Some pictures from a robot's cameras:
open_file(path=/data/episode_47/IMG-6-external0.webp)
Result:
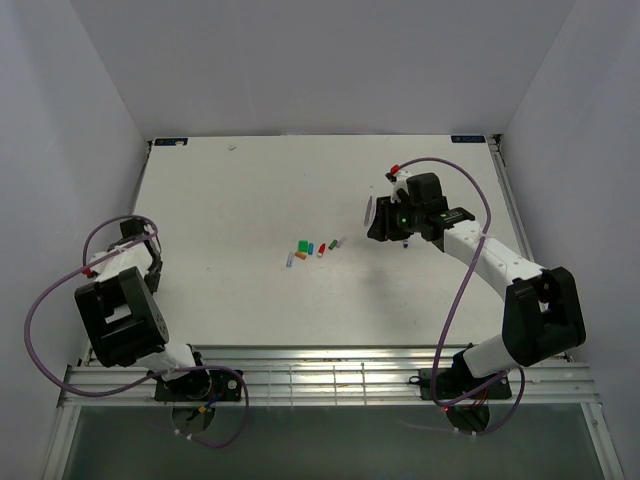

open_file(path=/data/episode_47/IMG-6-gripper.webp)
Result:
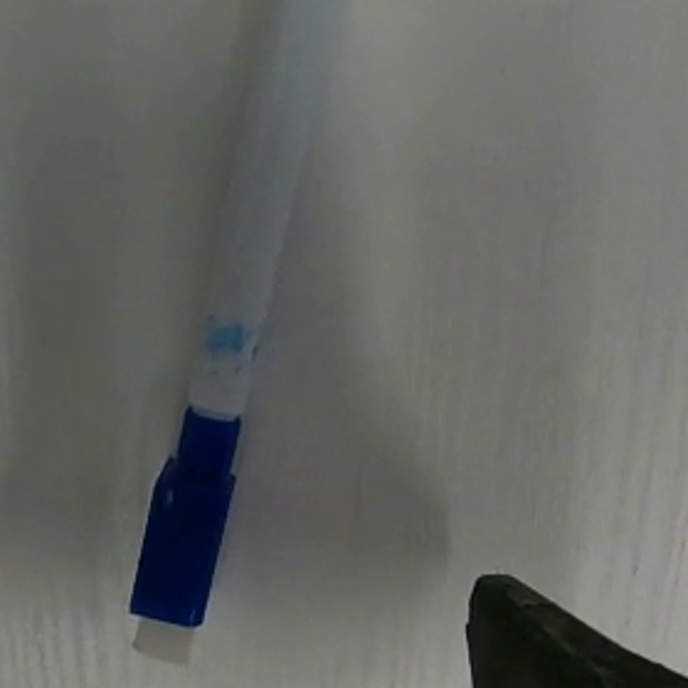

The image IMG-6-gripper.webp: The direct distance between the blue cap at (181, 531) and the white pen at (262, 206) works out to 2 in.
